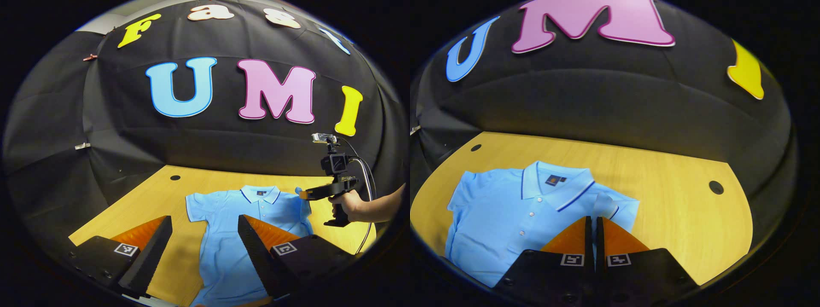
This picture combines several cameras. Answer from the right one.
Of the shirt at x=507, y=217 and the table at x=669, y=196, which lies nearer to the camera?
the shirt

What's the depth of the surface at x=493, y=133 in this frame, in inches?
around 17.5 in

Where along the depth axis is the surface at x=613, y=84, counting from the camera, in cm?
around 27.7 cm

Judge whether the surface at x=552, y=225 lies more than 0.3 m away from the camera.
no

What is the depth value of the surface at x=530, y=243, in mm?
around 144 mm

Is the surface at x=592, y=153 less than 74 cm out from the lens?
yes

